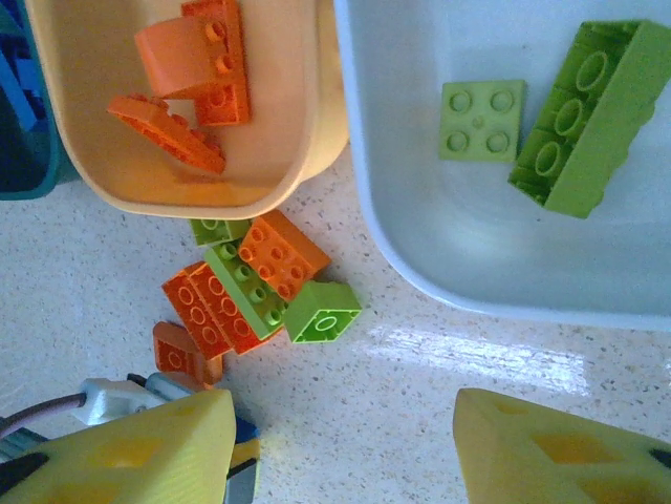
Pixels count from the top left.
Question: If the image were rotated 180 degrees, which side of the orange brick near 175,352 would the orange lego near 276,249 be on, right or left?
Answer: left

Question: Which side edge, right or left, could the orange brick near 175,352 reach with the shorter sideways trip?
Answer: left

Question: If the photo is rotated 90 degrees clockwise, which ends up farther right: the orange brick near 175,352 or the long lime green brick near 613,76?
Answer: the long lime green brick

Question: If x increases rightward in the image, is the image x of the orange lego near 276,249 minus the image x of the long lime green brick near 613,76 negative or positive?
Answer: negative

Question: Which half of the picture (right or left) would you mask so that the long lime green brick near 613,76 stays visible?
Answer: left

